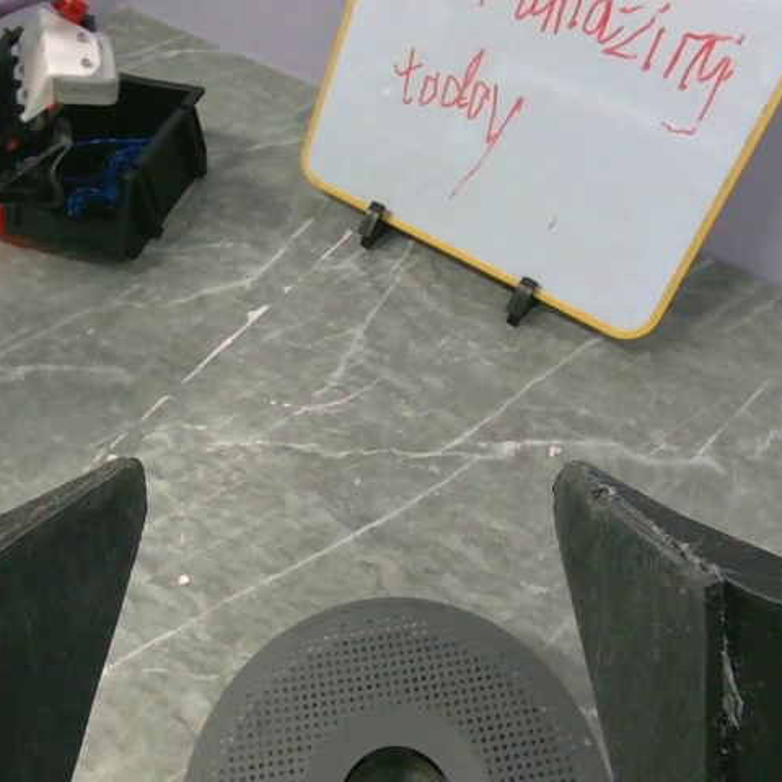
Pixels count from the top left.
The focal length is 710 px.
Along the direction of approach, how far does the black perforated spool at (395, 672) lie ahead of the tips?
Roughly 3.8 cm.
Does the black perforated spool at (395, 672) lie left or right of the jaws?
Right, no doubt.
